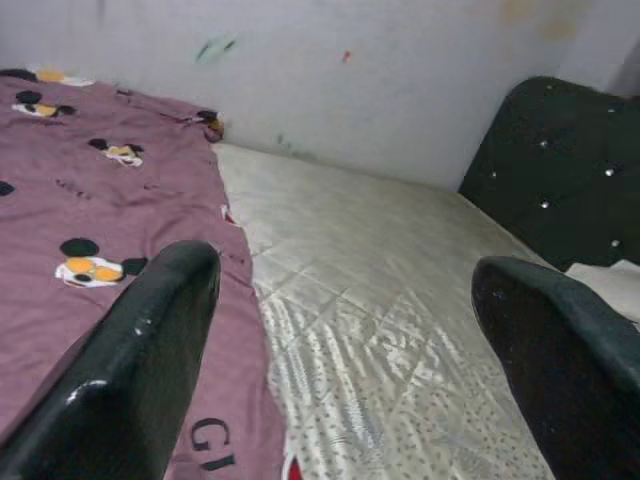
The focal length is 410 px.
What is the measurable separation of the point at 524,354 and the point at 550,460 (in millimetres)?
18

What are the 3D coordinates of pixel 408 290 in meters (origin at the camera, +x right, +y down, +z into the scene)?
(0.192, 0.120, 0.934)

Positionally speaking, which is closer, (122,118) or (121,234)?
(121,234)

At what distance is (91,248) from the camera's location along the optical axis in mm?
681

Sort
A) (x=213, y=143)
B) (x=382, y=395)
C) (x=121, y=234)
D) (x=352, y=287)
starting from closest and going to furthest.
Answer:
(x=382, y=395) → (x=121, y=234) → (x=352, y=287) → (x=213, y=143)

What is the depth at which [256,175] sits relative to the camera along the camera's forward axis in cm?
123.1

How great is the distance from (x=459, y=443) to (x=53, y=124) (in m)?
1.097

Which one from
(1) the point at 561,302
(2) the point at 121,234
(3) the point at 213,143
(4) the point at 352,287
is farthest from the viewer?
(3) the point at 213,143

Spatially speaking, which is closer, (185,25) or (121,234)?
(121,234)

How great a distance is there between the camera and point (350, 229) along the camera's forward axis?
1122 mm

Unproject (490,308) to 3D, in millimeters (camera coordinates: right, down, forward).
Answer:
(38, 16, 94)

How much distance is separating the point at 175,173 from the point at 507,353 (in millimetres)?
1021

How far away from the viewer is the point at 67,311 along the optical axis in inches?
21.78

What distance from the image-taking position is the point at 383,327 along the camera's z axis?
2.571 ft

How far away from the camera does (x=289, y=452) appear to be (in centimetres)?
48.1

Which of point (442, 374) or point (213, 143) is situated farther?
point (213, 143)

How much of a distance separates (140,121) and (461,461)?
1.124 metres

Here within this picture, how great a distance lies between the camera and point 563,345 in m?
0.069

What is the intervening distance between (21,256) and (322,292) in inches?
19.79

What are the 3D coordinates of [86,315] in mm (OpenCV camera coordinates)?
(-325, 106, 557)

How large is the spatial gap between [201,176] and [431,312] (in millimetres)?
647

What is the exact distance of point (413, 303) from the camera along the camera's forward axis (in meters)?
0.892

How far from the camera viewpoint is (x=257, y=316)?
67.0 centimetres
